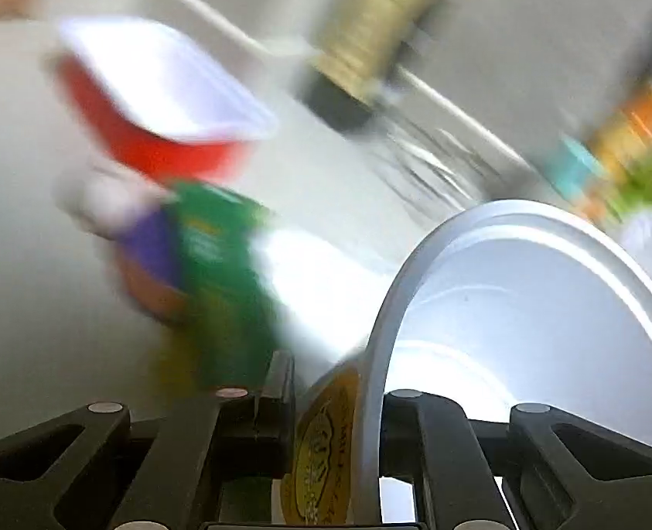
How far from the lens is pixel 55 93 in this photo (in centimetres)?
41.9

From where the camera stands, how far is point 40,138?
1.229 feet

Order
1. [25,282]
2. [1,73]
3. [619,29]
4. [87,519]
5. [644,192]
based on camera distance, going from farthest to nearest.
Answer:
[644,192] → [619,29] → [1,73] → [25,282] → [87,519]

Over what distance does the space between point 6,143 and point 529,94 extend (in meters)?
0.505

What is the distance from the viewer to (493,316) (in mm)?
190

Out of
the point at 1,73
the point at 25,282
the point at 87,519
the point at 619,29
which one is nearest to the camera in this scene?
the point at 87,519

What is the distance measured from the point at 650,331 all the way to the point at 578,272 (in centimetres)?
3.4

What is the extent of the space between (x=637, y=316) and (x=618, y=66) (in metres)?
0.452

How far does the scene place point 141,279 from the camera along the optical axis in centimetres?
30.1

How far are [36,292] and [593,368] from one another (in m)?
0.270

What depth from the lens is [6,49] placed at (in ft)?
1.409

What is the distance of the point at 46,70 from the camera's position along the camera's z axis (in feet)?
1.429

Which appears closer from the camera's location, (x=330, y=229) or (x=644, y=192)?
(x=330, y=229)

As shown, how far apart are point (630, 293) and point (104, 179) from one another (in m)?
0.287

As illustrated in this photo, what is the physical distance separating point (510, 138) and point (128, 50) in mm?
406

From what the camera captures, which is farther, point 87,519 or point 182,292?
point 182,292

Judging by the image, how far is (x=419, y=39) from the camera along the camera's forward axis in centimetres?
53.3

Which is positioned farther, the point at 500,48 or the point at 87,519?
the point at 500,48

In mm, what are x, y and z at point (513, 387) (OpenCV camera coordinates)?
(66, 43, 195)

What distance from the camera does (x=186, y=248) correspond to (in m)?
0.301

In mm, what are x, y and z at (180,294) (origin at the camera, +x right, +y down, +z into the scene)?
(-76, 16, 297)

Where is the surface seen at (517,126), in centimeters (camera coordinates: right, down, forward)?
(21.1, -14.9, 60.0)

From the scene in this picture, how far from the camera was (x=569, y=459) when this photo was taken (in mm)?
76
